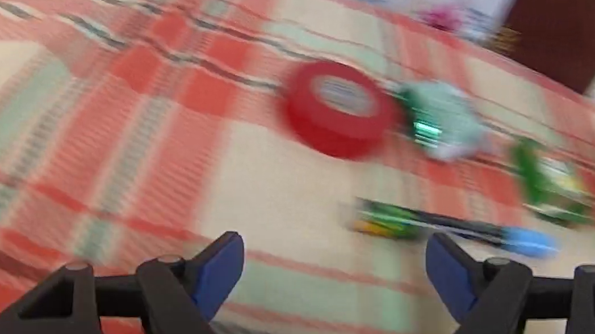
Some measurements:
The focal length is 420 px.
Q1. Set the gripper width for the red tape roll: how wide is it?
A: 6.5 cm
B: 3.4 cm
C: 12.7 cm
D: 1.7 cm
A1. A

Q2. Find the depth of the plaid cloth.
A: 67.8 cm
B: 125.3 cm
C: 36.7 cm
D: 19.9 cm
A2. D

